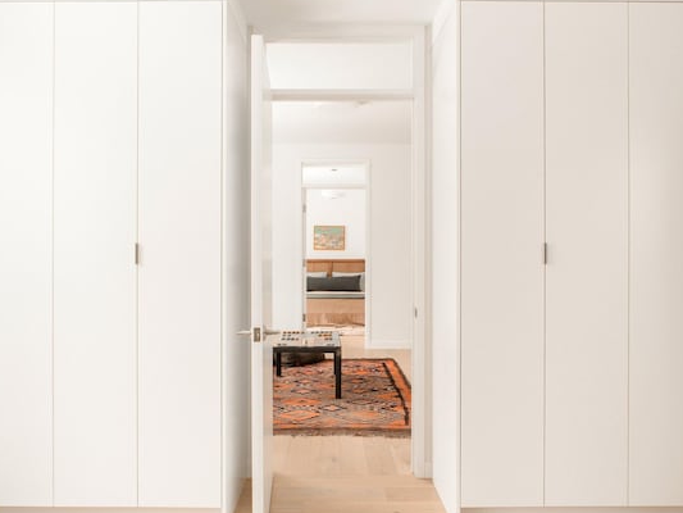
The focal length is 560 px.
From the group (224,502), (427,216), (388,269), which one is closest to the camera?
(224,502)

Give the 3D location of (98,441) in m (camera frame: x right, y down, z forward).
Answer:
(-1.05, 0.80, 2.41)

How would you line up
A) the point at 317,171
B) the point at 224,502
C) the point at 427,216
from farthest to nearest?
the point at 317,171 > the point at 427,216 > the point at 224,502

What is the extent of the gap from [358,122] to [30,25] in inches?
145

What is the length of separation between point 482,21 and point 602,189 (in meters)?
0.88

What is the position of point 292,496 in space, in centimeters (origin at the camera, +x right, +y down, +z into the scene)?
(-24, 118, 276)

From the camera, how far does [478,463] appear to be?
2.42m

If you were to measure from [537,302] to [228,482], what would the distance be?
1.54 meters

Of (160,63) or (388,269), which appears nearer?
(160,63)

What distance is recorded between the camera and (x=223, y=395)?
2.41 m

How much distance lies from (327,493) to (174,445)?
0.84 m

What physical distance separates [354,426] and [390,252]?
3368 mm

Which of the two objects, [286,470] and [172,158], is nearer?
[172,158]

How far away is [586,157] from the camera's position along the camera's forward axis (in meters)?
2.43

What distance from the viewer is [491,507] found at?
8.02 feet

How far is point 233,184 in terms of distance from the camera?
99.6 inches

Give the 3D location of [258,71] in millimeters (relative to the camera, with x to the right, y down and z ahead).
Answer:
(-333, -740, 2251)

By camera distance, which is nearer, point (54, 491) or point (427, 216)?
point (54, 491)

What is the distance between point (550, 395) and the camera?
243 cm

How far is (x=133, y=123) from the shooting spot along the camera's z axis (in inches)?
94.3

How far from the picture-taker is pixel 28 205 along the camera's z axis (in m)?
2.40

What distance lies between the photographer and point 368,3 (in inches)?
107

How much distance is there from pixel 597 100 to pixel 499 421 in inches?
56.3
